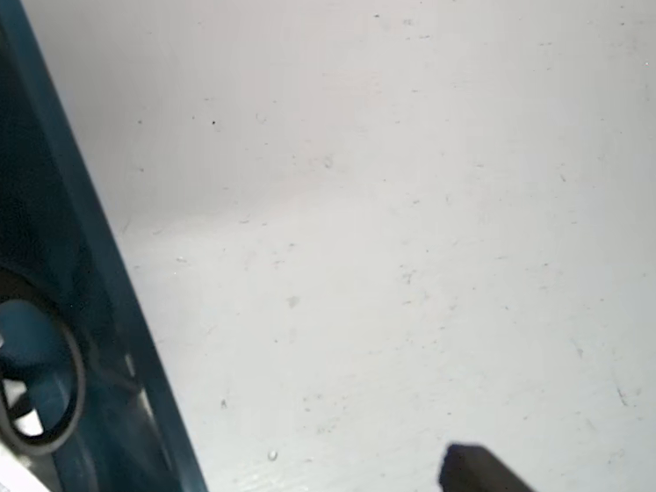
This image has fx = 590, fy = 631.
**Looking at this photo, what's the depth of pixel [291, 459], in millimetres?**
Around 223 millimetres.

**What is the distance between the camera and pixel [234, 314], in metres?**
I'd estimate 0.210 metres.

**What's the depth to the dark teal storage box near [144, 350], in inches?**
5.0 inches or so.

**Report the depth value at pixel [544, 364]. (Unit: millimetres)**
Depth: 289 millimetres.

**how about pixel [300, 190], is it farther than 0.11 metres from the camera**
Yes

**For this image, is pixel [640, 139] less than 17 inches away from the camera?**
Yes

